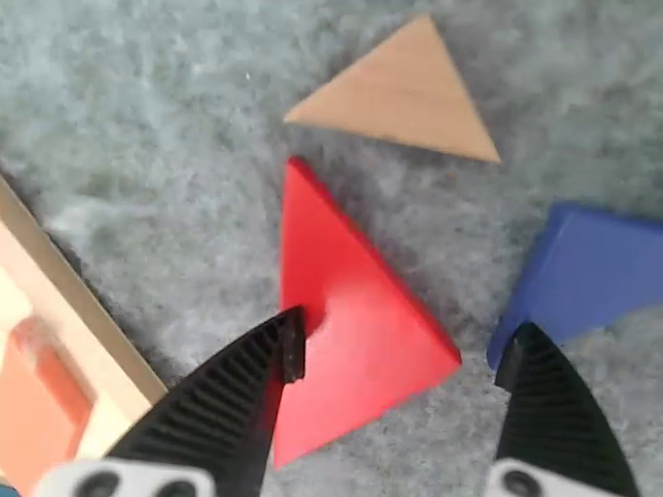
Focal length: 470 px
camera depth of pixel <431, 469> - 15.0cm
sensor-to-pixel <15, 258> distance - 11.6cm
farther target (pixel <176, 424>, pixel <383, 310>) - Pixel <383, 310>
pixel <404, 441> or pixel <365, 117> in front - Pixel <365, 117>
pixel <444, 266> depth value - 12.1cm
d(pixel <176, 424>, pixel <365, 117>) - 7.0cm
